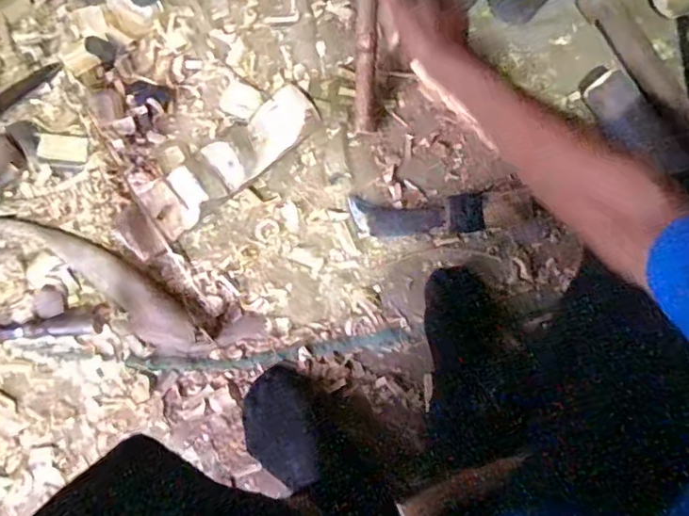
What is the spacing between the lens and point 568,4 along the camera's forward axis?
80.1 cm

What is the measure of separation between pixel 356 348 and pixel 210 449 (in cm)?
22.4

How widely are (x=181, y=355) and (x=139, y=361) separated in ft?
0.18

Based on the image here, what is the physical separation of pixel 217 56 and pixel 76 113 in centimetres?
20.9

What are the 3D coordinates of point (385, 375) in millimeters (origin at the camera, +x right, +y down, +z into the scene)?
(53, 153, 713)

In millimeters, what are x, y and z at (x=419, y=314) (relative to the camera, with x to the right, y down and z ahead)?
(99, 75, 721)

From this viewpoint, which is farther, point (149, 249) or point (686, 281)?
point (149, 249)

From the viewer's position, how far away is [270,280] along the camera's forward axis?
72.7cm

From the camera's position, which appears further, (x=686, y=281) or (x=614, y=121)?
(x=614, y=121)

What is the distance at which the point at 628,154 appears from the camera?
29.20 inches

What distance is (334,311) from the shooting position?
0.73m

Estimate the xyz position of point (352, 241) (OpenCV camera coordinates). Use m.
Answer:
(0.011, -0.022, 0.740)

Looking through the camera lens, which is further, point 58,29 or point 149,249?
point 58,29

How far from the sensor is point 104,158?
2.432 feet

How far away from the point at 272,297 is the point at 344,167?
0.20 metres

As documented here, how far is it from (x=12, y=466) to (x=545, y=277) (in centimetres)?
72.4

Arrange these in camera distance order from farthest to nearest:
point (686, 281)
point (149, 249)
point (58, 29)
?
point (58, 29) → point (149, 249) → point (686, 281)

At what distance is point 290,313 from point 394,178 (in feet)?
0.76

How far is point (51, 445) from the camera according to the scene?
0.69 meters

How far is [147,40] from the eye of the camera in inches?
30.68

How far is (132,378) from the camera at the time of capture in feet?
2.31

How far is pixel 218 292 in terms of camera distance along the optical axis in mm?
721

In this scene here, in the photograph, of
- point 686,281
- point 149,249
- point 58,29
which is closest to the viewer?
point 686,281
